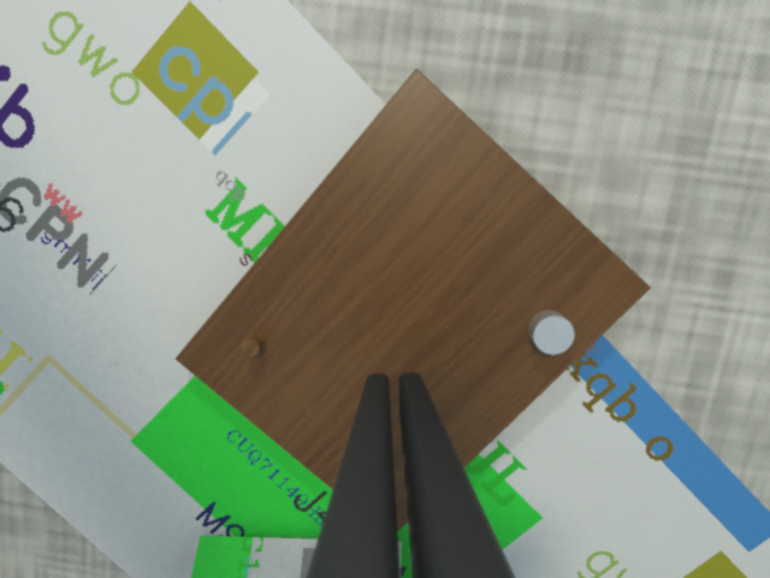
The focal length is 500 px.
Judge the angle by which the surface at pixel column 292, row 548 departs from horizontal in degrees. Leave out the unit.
45
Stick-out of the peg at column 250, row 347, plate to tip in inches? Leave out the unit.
0.4
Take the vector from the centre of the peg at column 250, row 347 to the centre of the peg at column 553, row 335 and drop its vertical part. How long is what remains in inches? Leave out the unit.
4.7
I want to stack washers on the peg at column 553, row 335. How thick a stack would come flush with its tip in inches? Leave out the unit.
0.4
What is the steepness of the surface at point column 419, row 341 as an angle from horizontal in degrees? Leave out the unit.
0
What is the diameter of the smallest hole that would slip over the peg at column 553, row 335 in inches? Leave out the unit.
0.6
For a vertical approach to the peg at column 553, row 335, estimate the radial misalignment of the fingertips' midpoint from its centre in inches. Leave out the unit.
2.4
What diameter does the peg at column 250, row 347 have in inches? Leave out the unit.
0.3
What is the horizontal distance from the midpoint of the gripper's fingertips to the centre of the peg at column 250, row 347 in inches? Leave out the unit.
2.3
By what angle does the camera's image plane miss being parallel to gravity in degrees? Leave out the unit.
79
